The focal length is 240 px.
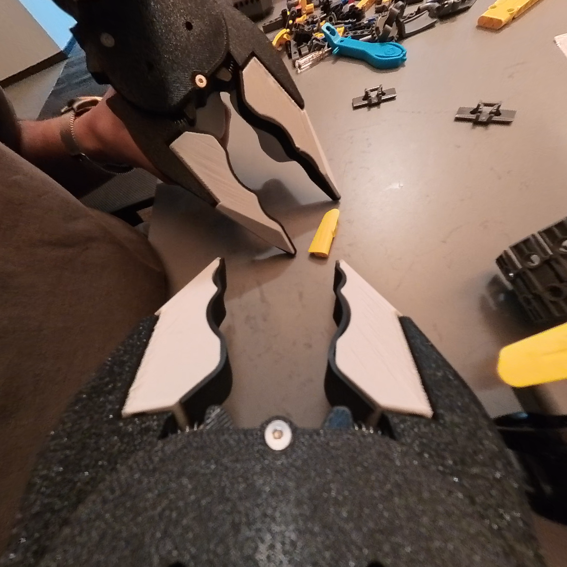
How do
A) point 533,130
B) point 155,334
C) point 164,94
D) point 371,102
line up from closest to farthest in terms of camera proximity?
point 155,334 → point 164,94 → point 533,130 → point 371,102

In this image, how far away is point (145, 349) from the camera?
77mm

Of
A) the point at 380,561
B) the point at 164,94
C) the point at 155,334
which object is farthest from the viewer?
the point at 164,94

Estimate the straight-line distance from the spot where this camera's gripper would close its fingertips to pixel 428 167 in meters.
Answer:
0.138

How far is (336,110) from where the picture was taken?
233mm

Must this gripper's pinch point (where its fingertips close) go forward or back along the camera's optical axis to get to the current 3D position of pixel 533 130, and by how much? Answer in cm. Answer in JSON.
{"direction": "forward", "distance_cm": 2.0}

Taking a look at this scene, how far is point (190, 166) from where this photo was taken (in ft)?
0.466

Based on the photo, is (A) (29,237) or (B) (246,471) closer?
(B) (246,471)

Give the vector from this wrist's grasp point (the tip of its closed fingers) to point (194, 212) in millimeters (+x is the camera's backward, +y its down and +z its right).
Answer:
(-78, -54, -87)

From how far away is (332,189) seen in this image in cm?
18.1

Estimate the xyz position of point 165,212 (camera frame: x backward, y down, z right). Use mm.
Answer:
(-241, -72, -120)

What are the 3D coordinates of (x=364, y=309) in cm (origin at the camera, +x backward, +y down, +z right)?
(-9.4, 1.0, 3.2)

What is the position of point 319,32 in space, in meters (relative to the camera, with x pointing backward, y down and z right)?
(-0.286, -0.301, 0.044)

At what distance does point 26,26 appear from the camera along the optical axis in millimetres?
2648

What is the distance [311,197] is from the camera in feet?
0.663

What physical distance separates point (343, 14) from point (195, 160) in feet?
0.997

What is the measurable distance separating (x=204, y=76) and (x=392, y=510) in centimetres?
19.1

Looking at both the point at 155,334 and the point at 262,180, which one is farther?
the point at 262,180

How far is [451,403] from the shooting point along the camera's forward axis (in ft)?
0.204

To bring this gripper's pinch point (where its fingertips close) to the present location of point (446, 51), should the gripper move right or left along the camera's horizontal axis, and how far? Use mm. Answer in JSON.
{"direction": "right", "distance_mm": 154}

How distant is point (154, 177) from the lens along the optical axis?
380 millimetres

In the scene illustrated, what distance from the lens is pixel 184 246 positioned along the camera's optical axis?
0.714ft

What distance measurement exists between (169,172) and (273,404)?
0.503 feet

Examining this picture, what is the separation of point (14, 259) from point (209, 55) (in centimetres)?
15.4

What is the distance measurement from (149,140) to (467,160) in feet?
0.712

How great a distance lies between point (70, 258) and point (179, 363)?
0.455ft

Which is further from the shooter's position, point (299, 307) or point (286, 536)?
point (299, 307)
